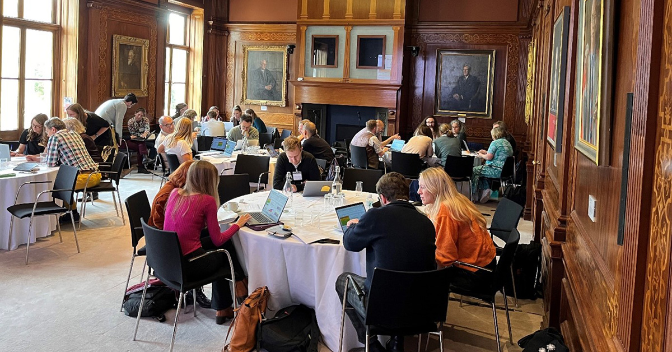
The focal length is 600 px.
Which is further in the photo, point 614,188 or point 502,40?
point 502,40

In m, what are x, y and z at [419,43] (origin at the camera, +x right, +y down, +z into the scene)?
(1.75, -2.79, 12.75)

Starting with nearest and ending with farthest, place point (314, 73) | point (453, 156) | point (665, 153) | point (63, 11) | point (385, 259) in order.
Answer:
point (665, 153)
point (385, 259)
point (453, 156)
point (63, 11)
point (314, 73)

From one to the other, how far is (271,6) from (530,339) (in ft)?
39.9

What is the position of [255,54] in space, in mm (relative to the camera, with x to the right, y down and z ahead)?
(-1924, -2882, 14375)

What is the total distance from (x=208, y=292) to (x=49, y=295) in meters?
1.24

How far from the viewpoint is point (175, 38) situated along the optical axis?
13.8m

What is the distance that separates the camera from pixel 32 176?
6.17 meters

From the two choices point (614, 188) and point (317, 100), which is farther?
point (317, 100)

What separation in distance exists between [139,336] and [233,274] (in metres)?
0.78

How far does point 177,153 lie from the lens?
7.41m

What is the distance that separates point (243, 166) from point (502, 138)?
13.9ft

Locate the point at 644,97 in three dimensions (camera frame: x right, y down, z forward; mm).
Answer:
(868, -222, 1703)

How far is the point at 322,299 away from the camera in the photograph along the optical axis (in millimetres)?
3941

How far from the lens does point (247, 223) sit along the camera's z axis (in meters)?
4.26

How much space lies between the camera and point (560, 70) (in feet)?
14.3

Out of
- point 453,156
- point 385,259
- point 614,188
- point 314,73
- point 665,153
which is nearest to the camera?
point 665,153

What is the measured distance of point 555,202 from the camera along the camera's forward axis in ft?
14.8

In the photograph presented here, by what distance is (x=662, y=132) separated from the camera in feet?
5.29

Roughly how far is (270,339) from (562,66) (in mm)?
2728

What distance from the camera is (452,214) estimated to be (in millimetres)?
3855

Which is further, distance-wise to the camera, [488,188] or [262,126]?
[262,126]

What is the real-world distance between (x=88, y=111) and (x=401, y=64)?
6042 mm
